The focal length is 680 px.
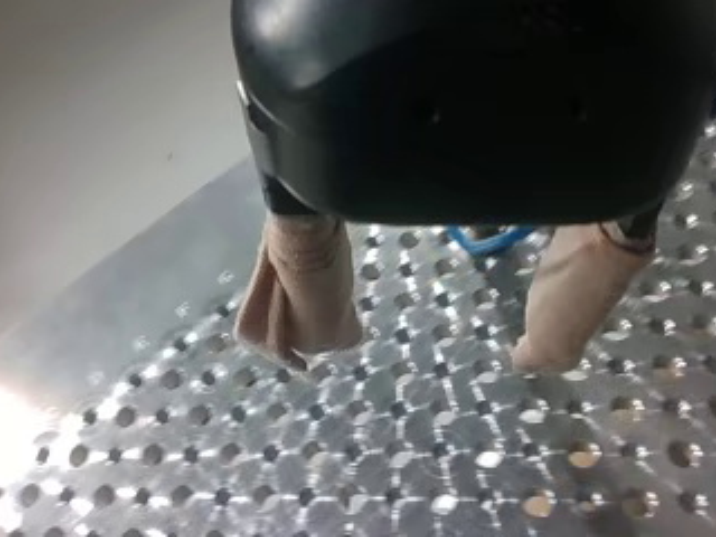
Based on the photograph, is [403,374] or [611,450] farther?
[403,374]

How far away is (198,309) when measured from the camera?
26.6cm

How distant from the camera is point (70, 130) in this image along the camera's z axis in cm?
148.0

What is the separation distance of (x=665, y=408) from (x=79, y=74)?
5.345ft

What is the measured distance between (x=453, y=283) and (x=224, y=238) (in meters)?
0.099

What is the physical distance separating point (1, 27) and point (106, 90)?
0.491 meters

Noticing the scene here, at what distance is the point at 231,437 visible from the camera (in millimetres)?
232

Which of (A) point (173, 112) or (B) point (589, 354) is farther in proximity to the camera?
(A) point (173, 112)

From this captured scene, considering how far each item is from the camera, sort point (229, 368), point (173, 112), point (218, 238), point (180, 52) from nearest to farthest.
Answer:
point (229, 368), point (218, 238), point (173, 112), point (180, 52)

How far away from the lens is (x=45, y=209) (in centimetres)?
135.7

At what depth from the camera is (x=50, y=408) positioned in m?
0.257

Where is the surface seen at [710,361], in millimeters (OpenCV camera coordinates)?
(110, 29, 205)

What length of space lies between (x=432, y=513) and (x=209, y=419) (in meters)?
0.085

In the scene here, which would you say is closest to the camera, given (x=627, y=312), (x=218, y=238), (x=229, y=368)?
(x=627, y=312)

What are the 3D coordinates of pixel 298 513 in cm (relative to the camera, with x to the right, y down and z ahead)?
(-1.8, 7.6, 21.1)

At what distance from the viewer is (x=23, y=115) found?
1.549 m

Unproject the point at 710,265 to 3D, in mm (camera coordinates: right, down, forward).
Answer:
(119, -1, 223)

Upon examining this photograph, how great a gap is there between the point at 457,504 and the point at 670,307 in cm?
9.5

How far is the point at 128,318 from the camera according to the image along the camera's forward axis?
10.69 inches

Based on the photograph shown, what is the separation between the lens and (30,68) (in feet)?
5.410

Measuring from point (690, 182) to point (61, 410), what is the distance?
0.800 feet

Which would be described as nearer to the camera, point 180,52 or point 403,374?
point 403,374

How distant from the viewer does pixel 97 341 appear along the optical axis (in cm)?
26.9
